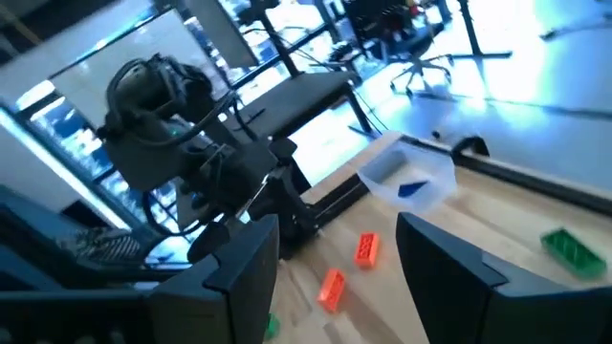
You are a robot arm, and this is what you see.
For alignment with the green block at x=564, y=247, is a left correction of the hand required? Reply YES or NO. NO
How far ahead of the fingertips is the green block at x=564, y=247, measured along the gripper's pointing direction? Approximately 24.4 cm.
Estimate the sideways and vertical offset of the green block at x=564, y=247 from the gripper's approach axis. 31.6 cm to the right, 17.4 cm down.
